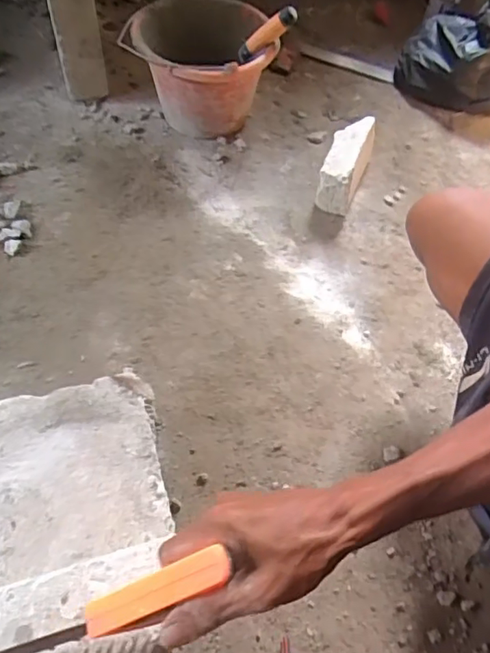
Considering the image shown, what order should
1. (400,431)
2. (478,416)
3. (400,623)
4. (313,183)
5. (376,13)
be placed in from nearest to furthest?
(478,416), (400,623), (400,431), (313,183), (376,13)

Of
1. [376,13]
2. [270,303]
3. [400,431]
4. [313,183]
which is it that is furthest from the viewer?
[376,13]

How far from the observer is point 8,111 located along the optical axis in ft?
3.532

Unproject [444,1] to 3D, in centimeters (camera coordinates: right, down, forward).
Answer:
(45.9, -74.8, 124.2)

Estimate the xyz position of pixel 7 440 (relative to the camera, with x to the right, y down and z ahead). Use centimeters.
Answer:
(-25.9, 12.5, 60.4)

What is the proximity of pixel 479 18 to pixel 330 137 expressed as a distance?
15.07 inches

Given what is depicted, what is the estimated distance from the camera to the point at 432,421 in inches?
28.93

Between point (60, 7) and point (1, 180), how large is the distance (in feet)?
1.025

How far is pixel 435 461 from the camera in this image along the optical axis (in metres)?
0.357

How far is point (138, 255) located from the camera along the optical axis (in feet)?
2.864

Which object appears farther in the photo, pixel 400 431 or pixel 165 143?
pixel 165 143

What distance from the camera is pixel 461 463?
1.151 ft

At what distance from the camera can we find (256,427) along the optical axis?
2.349 feet

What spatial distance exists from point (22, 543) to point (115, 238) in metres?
0.494

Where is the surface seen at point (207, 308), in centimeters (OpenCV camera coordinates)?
(-5.6, -2.8, 82.6)

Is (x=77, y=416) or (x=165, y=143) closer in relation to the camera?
(x=77, y=416)

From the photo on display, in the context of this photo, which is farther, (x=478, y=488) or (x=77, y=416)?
(x=77, y=416)

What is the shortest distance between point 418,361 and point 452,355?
0.053 metres

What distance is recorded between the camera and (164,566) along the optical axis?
13.69 inches

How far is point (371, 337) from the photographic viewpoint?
80.9 centimetres

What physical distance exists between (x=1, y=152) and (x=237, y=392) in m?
0.648

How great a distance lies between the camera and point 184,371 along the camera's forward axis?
2.508 ft

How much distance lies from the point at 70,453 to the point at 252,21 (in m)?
0.861
